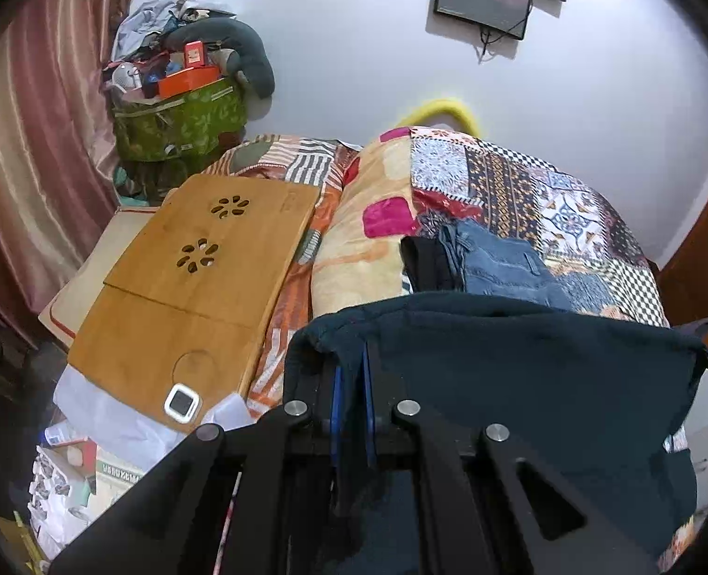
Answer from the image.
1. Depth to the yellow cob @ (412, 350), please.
Not in the image.
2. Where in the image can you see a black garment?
(426, 264)
